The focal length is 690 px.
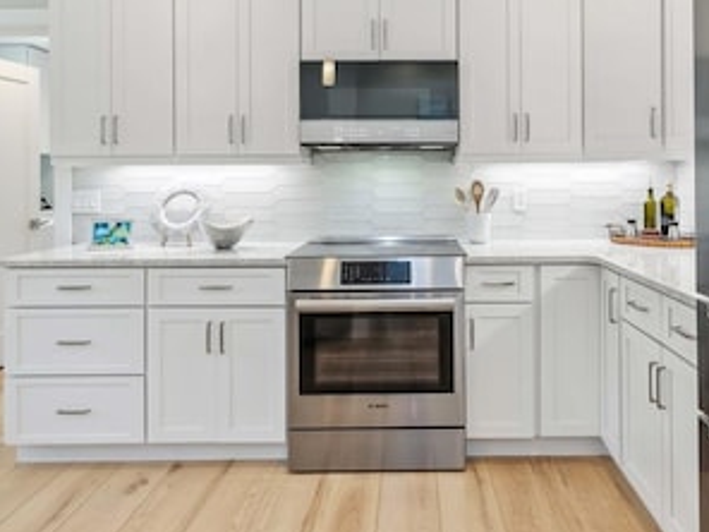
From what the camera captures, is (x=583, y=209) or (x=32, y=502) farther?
(x=583, y=209)

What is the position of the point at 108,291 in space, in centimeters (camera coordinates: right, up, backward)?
(-107, -9, -321)

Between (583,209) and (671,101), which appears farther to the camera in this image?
(583,209)

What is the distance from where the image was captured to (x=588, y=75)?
318 centimetres

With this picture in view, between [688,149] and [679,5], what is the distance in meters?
0.61

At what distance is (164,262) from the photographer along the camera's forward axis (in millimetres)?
3164

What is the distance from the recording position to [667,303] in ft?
7.04

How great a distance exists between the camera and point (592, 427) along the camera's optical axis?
3.07 m

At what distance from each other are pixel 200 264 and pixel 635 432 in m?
1.91

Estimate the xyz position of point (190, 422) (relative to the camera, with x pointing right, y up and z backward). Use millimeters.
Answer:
(-701, -665, -3231)

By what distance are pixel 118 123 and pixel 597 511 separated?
272cm

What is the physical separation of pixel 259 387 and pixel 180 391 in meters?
0.35

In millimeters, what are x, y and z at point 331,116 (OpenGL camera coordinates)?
(-101, 729, -3287)

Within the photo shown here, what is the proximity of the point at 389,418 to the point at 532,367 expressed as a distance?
666 millimetres

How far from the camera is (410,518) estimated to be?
2.66 m

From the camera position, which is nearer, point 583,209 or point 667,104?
point 667,104

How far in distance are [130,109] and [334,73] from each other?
1.01m

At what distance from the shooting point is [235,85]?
3.35m

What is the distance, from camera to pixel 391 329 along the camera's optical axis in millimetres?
3052

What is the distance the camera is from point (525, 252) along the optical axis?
3.12 m

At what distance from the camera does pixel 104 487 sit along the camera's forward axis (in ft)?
10.1
